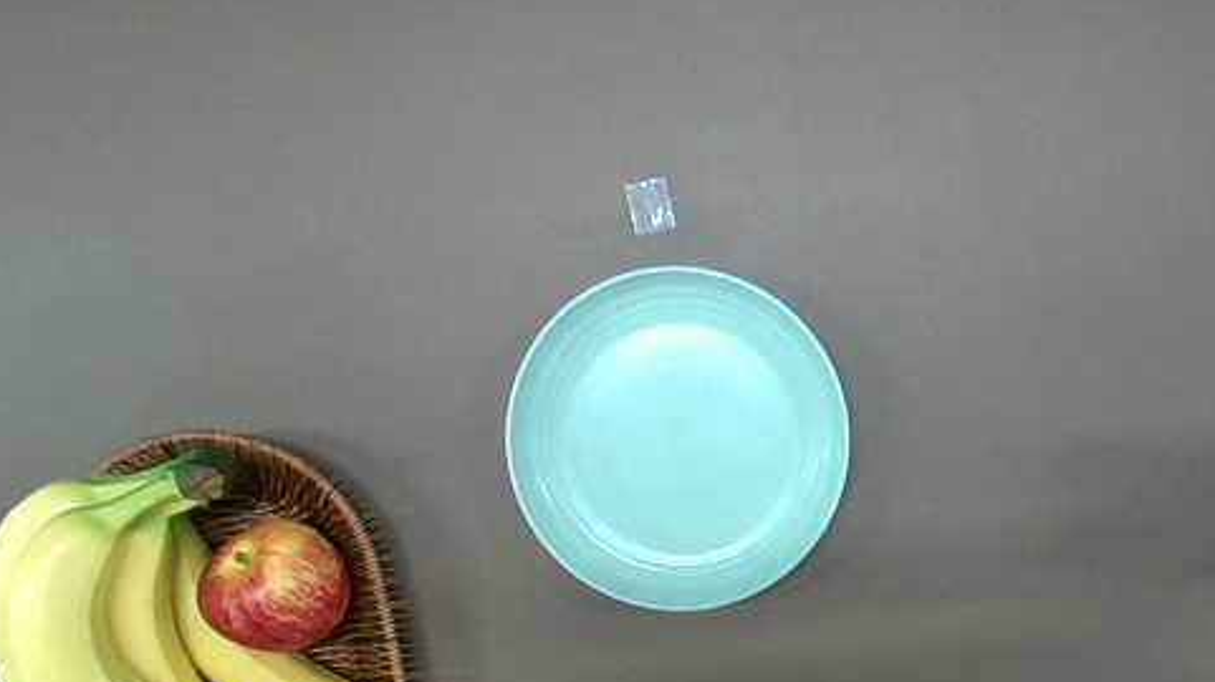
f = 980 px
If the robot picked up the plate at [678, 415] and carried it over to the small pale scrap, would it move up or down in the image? up
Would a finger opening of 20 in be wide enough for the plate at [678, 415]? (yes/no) yes
